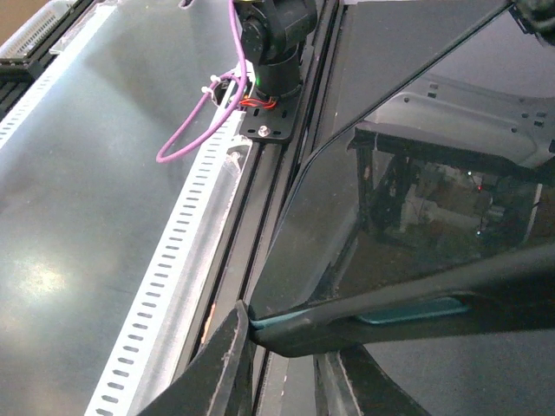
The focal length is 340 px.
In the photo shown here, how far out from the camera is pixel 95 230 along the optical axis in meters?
0.413

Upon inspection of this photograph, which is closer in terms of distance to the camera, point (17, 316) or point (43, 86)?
point (17, 316)

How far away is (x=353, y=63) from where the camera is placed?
1.679 ft

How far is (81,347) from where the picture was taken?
0.339m

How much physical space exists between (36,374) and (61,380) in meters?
0.029

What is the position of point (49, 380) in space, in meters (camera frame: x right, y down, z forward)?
(-0.218, 0.167, 0.326)

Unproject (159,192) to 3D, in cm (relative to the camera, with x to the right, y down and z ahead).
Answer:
(-14.5, -2.1, 42.9)

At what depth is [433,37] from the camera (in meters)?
0.515

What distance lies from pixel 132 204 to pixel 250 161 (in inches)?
6.22

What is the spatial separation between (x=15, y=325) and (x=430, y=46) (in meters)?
0.651

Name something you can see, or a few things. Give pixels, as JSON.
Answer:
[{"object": "glossy screen", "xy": [408, 172]}]

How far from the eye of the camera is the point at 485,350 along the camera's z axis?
0.932 feet

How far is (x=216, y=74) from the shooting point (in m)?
0.540

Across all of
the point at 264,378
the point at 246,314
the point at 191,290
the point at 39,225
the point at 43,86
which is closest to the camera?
the point at 246,314

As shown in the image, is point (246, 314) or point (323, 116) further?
point (323, 116)

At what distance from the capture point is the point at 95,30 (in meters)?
0.684

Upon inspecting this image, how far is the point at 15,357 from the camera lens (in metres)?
0.343

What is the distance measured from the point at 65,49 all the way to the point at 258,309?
31.01 inches
